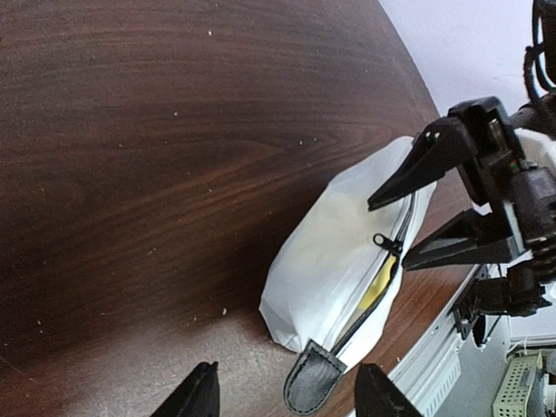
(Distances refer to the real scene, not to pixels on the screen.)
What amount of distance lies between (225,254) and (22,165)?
0.544ft

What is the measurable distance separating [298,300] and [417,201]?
0.350 ft

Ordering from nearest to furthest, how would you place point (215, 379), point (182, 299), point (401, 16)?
point (215, 379) → point (182, 299) → point (401, 16)

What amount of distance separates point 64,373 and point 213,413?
5.22 inches

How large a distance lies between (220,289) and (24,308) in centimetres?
14.2

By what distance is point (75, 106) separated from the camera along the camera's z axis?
0.188 metres

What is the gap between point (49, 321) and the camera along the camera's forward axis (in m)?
0.146

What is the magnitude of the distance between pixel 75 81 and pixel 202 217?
0.499ft

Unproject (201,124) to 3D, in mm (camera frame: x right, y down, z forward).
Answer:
(-65, -71, 248)

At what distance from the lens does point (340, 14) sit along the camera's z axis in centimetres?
45.9

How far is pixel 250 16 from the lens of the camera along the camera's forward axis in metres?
0.322

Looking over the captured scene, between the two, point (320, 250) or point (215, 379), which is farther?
point (320, 250)

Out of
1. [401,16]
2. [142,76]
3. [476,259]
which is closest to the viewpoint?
[476,259]

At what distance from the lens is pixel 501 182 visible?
0.144 m

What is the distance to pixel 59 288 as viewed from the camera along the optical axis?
0.513 ft

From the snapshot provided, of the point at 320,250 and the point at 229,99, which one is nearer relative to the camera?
the point at 320,250

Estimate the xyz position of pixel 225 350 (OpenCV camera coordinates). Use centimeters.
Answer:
(-4.0, 10.5, 20.9)

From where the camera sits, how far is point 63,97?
18.3 cm

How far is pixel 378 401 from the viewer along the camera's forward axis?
0.066 m

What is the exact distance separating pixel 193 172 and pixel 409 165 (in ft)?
0.519

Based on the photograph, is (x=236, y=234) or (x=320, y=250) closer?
(x=320, y=250)

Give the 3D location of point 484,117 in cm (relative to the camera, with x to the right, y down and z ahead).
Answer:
(12.0, -5.4, 14.6)

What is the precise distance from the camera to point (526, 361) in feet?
1.664
